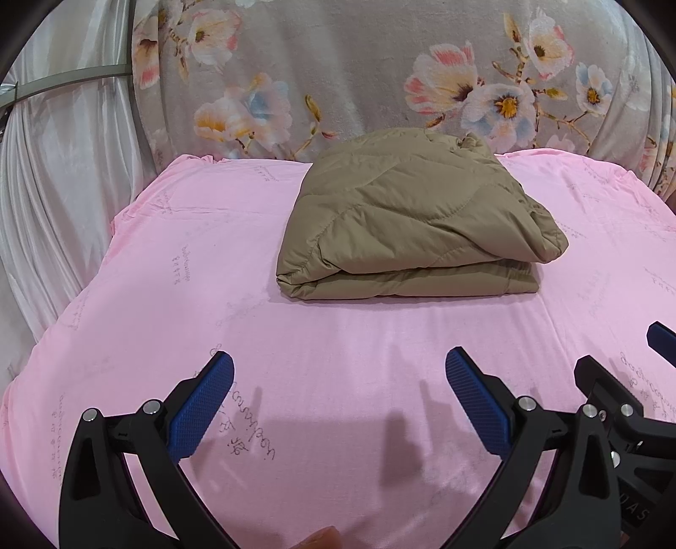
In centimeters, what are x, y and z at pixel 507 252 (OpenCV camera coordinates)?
(13.0, -1.7, 16.9)

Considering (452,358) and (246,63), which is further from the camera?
(246,63)

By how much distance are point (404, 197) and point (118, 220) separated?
59.5 centimetres

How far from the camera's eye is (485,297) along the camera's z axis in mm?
199

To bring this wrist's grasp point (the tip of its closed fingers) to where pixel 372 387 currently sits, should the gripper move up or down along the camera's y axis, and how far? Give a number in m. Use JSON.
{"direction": "down", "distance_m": 0.039}

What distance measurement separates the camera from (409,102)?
47.9 cm

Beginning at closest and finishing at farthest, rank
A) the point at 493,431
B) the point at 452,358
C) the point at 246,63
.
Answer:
the point at 493,431
the point at 452,358
the point at 246,63

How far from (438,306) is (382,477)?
0.453ft

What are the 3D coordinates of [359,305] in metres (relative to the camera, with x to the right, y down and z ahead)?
(0.018, 0.027, 0.216)

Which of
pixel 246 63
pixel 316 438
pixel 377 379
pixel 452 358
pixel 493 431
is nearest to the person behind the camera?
pixel 493 431

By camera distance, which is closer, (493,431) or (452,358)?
(493,431)

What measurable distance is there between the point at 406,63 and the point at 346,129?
21.8cm

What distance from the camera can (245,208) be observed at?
407 millimetres

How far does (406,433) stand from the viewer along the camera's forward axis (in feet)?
0.419

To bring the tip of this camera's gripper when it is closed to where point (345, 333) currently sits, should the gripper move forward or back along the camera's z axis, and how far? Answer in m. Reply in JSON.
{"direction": "forward", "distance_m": 0.065}

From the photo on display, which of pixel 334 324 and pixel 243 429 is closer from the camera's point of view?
pixel 243 429

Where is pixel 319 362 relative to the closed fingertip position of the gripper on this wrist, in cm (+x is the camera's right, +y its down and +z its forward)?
(-1.3, 2.9, 4.7)

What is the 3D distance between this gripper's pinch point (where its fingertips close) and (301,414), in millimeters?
61

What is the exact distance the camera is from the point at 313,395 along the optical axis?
158 millimetres

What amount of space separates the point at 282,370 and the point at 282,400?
0.025m

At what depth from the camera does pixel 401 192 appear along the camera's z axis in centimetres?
20.1

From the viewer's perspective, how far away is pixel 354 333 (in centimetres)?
19.4

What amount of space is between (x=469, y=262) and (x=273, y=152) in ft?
1.918

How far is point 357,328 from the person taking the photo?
0.197m

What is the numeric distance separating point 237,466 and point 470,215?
0.233 metres

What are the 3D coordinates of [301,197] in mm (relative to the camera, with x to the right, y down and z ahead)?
(-39, -82, 270)

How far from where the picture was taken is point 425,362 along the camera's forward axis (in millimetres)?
164
